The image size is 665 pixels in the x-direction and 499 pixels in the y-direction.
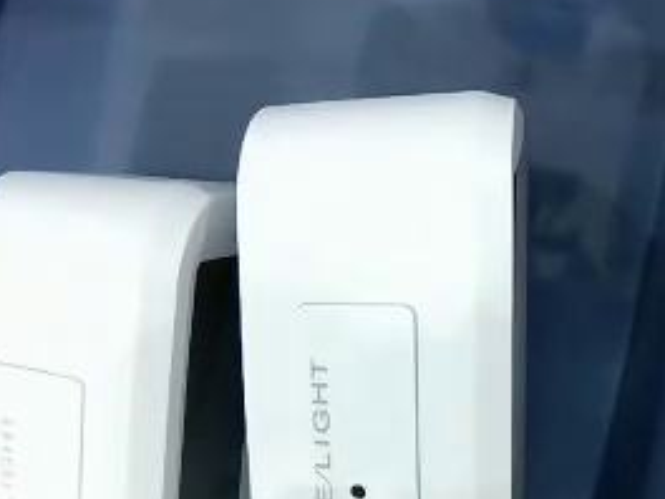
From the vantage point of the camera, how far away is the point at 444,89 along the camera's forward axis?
0.22 meters

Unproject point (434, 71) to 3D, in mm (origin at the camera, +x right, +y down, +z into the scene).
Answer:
(24, -44, 219)

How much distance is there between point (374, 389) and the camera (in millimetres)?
151

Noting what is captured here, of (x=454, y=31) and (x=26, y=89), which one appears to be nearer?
(x=454, y=31)

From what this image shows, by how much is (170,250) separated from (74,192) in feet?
0.08

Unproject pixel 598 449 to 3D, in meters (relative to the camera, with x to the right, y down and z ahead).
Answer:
(0.065, 0.049, 0.214)

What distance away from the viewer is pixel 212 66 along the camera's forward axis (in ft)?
0.76

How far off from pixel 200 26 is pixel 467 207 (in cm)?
11.6

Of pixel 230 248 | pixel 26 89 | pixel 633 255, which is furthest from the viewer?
pixel 26 89

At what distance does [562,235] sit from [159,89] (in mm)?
110

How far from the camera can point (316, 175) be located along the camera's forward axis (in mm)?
150

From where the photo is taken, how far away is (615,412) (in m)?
0.21

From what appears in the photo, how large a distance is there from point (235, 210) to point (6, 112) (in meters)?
0.11

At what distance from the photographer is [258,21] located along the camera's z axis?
0.23 m

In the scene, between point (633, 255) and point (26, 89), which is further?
point (26, 89)

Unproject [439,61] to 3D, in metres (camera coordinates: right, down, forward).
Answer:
(0.025, -0.046, 0.218)

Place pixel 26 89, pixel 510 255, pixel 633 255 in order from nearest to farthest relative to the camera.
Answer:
pixel 510 255
pixel 633 255
pixel 26 89

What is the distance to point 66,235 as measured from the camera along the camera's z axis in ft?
0.53

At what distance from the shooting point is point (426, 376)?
14.8 centimetres

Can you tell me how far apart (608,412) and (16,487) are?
0.14m

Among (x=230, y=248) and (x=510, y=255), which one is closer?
(x=510, y=255)

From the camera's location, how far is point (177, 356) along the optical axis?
161 mm

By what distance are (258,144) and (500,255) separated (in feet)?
0.15
